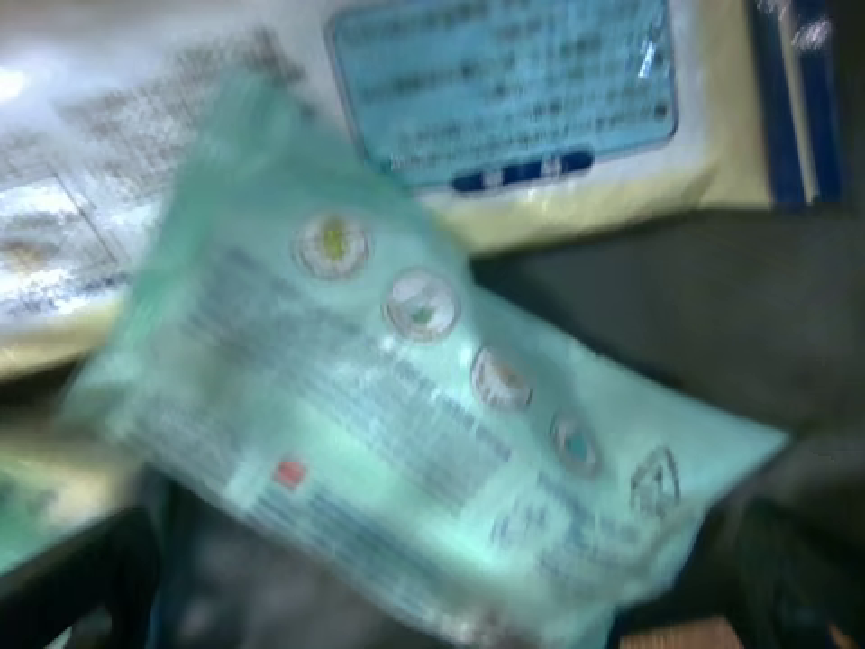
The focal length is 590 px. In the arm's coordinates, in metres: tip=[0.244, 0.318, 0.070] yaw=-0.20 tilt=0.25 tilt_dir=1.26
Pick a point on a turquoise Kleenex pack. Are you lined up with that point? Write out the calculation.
Turquoise Kleenex pack: pixel (384, 415)
Spot straight below the gripper: (445, 488)
Gap right in the picture ~ -0.012 m
Gap up in the picture ~ 0.014 m
Picture right, in the arm's axes = (cos(yaw), sin(yaw)) = (cos(-0.20), sin(-0.20)) = (0.980, -0.199)
Picture up, in the arm's axes = (-sin(yaw), cos(yaw)) = (0.199, 0.980)
Move = gap right * picture right + gap up * picture up = -0.012 * (0.980, -0.199) + 0.014 * (0.199, 0.980) = (-0.009, 0.016) m
Goal = tip + move = (0.244, 0.318) + (-0.009, 0.016) = (0.235, 0.334) m
Distance to move = sqrt((-0.009)**2 + 0.016**2) = 0.018 m
Lined up (within 0.02 m)? 0.018 < 0.02, so yes
